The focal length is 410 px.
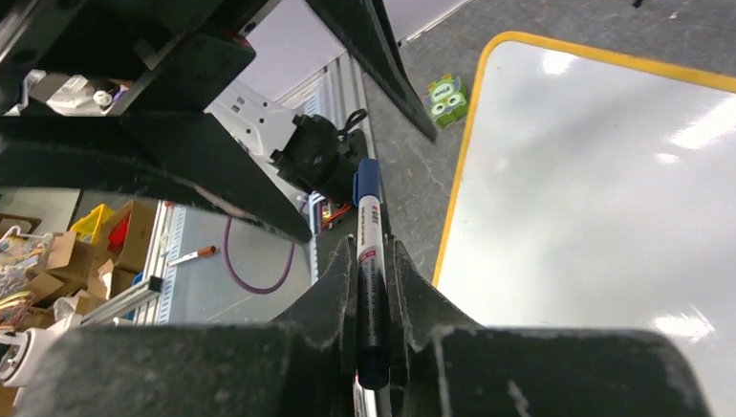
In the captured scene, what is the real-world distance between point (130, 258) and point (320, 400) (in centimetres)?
284.0

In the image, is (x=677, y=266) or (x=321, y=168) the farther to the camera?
(x=321, y=168)

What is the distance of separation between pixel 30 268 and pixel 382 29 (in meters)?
3.08

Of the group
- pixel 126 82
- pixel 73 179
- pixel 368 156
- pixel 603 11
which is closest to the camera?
pixel 73 179

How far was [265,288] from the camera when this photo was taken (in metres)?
0.62

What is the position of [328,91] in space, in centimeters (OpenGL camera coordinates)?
(-7.1, 21.2, -74.7)

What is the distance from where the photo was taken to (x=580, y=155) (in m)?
0.24

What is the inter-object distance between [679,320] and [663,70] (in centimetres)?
12.9

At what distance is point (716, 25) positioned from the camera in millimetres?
387

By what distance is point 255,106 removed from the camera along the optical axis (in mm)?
452

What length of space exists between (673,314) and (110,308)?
945mm

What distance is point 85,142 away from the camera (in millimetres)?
125

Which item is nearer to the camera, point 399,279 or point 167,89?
point 399,279

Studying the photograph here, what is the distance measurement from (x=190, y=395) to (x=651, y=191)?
24.3cm

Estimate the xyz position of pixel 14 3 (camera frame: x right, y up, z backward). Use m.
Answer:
(-0.088, 0.051, -0.104)

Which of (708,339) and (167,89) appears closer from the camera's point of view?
(167,89)

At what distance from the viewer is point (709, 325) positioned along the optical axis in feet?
0.65

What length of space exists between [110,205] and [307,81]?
10.826 ft

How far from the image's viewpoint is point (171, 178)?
0.484ft

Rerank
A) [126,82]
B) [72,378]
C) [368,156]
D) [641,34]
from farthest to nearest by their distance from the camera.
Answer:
[368,156], [641,34], [126,82], [72,378]

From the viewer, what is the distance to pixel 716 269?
0.19 meters

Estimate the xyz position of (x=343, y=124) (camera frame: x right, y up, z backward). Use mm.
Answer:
(-39, 137, -677)

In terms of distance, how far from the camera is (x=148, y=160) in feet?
0.46
